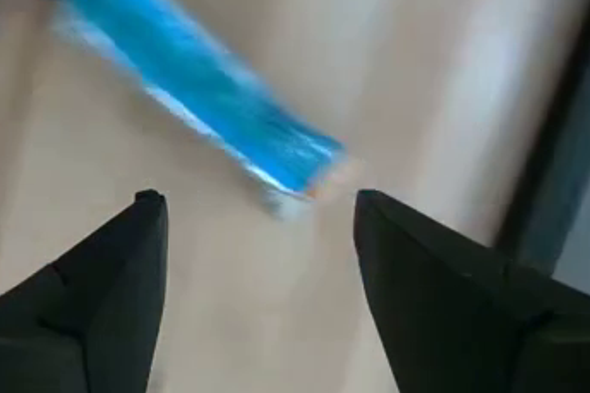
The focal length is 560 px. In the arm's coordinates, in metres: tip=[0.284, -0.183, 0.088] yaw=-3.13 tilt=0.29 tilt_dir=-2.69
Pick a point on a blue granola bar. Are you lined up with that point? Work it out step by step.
Blue granola bar: pixel (189, 74)
Spot straight below the gripper: (193, 129)
Error right in the picture ≈ -0.001 m
Error up in the picture ≈ 0.017 m
Picture right, in the arm's axes = (cos(yaw), sin(yaw)) = (cos(-3.13), sin(-3.13)) = (-1.000, -0.012)
Picture up, in the arm's axes = (-sin(yaw), cos(yaw)) = (0.012, -1.000)
Move = error right × picture right + error up × picture up = -0.001 × (-1.000, -0.012) + 0.017 × (0.012, -1.000) = (0.001, -0.017) m
Goal = tip + move = (0.284, -0.183) + (0.001, -0.017) = (0.285, -0.200) m
Length of the move = √(0.001² + (-0.017)²) = 0.017 m
Lined up (within 0.02 m)? 0.017 < 0.02, so yes
